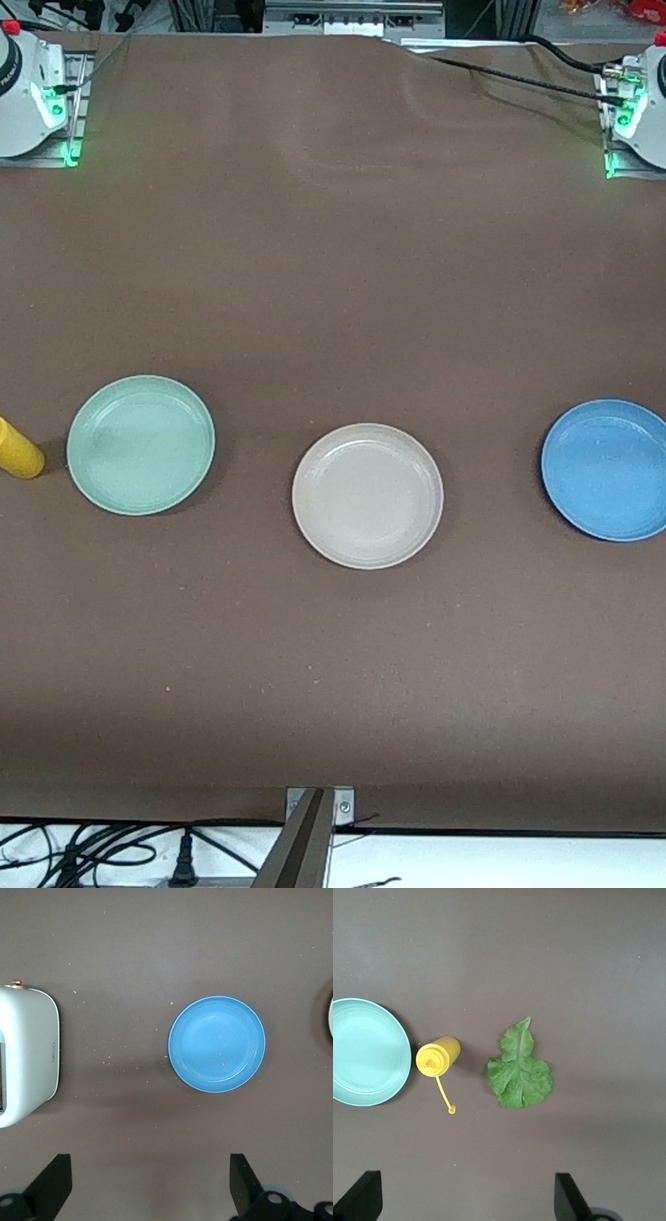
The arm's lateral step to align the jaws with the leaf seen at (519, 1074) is 6.8 centimetres right.
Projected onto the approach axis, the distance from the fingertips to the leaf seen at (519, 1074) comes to 38.7 centimetres.
